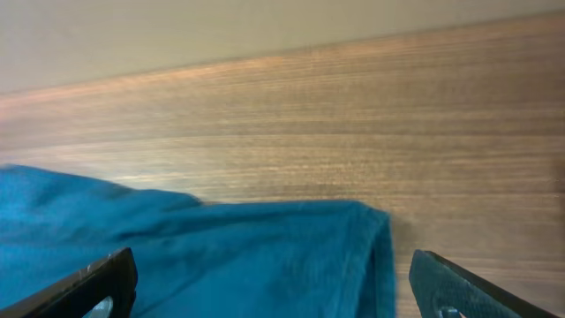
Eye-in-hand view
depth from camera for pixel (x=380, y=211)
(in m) About 0.205 metres.
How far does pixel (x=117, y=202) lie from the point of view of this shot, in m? About 0.241 metres.
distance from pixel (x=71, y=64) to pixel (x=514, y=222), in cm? About 45.0 centimetres.
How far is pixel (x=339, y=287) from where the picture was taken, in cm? About 17.8 centimetres.
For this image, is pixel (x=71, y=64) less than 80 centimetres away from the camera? Yes.
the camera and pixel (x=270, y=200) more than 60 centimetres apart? No.
